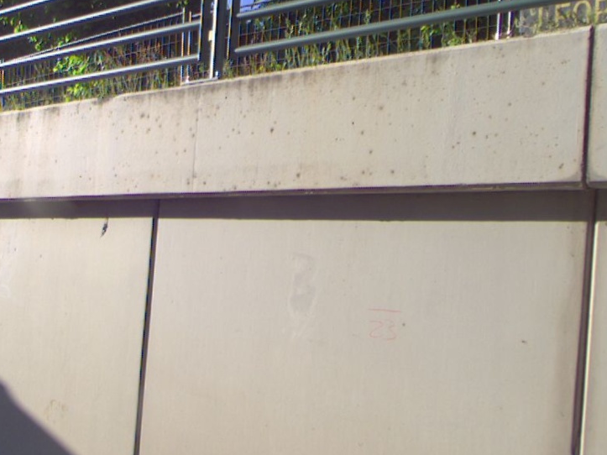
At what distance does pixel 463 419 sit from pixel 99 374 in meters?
1.91

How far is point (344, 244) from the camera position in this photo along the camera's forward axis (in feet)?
11.0

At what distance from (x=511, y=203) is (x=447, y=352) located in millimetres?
556

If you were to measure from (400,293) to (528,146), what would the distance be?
2.29 feet

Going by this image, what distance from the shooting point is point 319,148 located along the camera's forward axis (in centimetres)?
335

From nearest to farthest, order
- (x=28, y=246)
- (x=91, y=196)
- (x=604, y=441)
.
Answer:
(x=604, y=441) < (x=91, y=196) < (x=28, y=246)

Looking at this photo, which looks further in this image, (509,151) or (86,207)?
(86,207)

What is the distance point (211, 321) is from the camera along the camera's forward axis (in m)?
3.69

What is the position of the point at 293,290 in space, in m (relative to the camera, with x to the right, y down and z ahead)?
(-0.05, 0.25, 3.47)

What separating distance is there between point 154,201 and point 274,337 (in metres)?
0.91

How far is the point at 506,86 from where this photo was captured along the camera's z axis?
2.95m

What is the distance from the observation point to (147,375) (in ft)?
12.8

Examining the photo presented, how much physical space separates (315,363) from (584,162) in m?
1.26

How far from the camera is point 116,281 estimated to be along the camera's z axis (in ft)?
13.4

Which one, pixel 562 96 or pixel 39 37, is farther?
pixel 39 37

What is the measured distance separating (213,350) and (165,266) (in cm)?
48

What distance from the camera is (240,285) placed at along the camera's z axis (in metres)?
3.63

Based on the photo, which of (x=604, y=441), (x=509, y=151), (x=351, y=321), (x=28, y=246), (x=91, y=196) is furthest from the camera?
(x=28, y=246)

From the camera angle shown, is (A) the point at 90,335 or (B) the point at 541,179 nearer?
(B) the point at 541,179

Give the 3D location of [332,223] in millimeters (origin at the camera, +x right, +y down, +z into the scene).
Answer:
(109, -12, 3390)

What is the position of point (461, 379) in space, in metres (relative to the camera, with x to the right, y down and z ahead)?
(0.56, 0.53, 3.04)

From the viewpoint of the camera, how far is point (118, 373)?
401 cm

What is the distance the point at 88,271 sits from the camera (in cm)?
421
